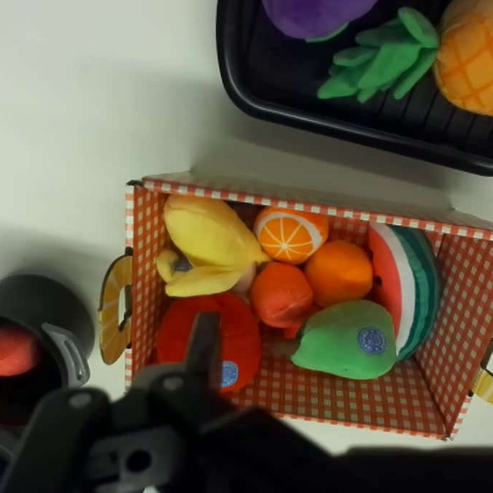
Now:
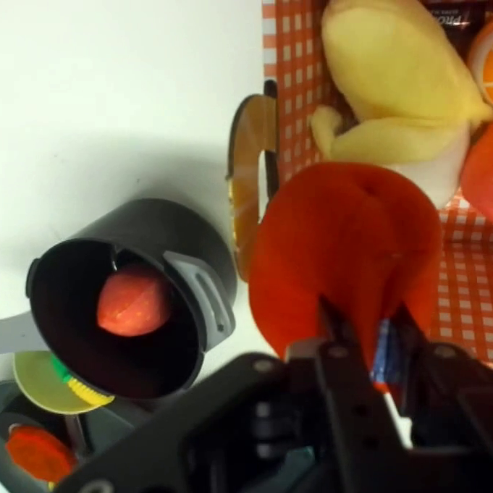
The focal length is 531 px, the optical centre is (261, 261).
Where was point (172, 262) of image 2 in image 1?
[48, 332]
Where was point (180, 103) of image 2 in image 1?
[64, 211]
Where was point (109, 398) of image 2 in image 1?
out of view
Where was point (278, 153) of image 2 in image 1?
[133, 285]
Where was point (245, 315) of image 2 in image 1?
[102, 361]
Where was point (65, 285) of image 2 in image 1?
out of view
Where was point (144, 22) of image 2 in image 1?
[41, 156]
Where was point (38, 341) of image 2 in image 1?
out of view
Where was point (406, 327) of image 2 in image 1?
on the gripper
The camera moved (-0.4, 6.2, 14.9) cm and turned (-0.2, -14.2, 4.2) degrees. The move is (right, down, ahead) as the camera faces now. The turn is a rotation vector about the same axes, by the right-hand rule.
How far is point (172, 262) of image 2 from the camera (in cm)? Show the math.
Same point in image 1: (48, 332)
Lens distortion: small
Without the rotation = (48, 332) rotated by (0.2, 14.2, -4.2) degrees = (195, 336)
Shift in y = 336 − 262 = 74 px
Pixels from centre = 336 − 261 = 75 px
Depth = (focal length × move down − pixels from centre × move ahead) ÷ shift = (531 × 6.2 − 75 × 14.9) ÷ 74 = (3292.2 − 1117.5) ÷ 74 = 2174.7 ÷ 74 = 29.4 cm
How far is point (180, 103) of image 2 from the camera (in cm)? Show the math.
Same point in image 1: (64, 211)
Lens distortion: small
Without the rotation = (64, 211) rotated by (0.2, 14.2, -4.2) degrees = (201, 221)
Shift in y = 221 − 103 = 118 px
Pixels from centre = 221 − 261 = -40 px
Depth = (focal length × move down − pixels from centre × move ahead) ÷ shift = (531 × 6.2 − (-40) × 14.9) ÷ 118 = (3292.2 − (-596)) ÷ 118 = 3888.2 ÷ 118 = 33.0 cm
